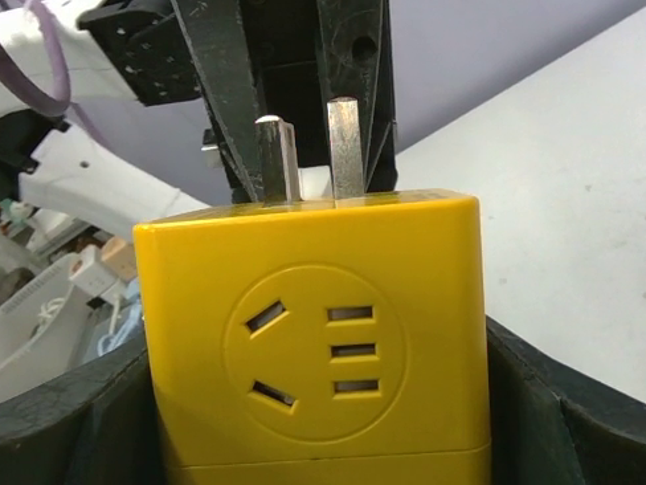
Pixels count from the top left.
Question: Give me the range from the camera to point (150, 252). Give it in centimeters. Round it. Just the number.
Answer: 9

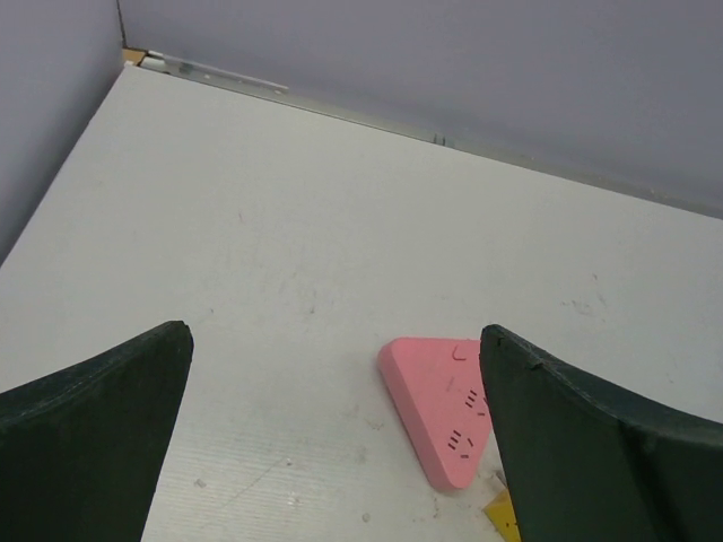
Question: Give me the range from the camera to point (151, 166). Give it in centimeters. Round it. Just the number.
Answer: 54

